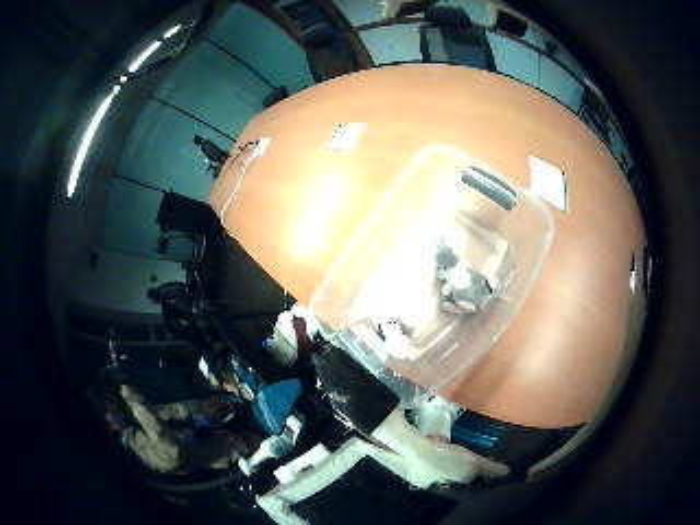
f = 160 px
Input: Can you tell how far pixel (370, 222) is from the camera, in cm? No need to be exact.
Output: 31
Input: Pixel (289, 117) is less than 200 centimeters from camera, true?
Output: yes
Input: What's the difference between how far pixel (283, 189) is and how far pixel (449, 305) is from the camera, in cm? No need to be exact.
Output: 44
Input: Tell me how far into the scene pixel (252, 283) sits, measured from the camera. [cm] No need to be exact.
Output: 219
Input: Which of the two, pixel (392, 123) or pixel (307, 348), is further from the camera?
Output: pixel (307, 348)
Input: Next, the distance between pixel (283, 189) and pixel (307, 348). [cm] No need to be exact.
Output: 105
